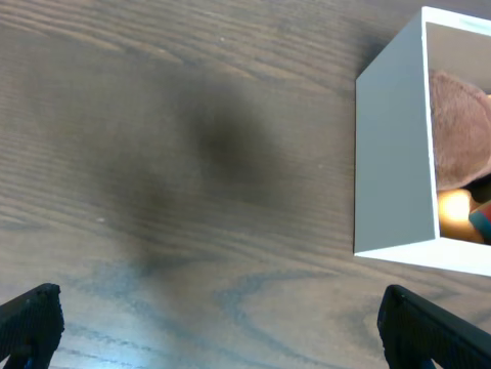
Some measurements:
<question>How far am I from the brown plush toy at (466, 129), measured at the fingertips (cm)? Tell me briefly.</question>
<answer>Looks like 26.0 cm.</answer>
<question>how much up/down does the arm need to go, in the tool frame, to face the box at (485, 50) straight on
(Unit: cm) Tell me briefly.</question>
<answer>Looks like 5.1 cm up.</answer>
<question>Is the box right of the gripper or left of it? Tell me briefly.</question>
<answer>right</answer>
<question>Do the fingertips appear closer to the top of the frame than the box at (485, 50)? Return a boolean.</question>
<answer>False.</answer>
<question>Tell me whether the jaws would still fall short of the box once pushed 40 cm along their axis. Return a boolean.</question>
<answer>false</answer>
